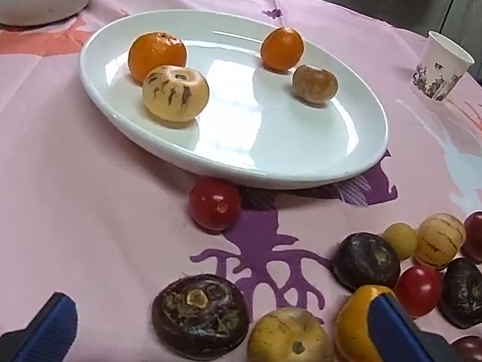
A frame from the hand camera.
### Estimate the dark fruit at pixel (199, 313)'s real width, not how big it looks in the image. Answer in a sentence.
The dark fruit at pixel (199, 313) has a width of 0.042 m.

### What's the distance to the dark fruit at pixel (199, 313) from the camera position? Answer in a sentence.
The distance from the camera to the dark fruit at pixel (199, 313) is 0.149 m.

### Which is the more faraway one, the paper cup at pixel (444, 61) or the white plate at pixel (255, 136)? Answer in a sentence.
Of the paper cup at pixel (444, 61) and the white plate at pixel (255, 136), the one with the larger depth is the paper cup.

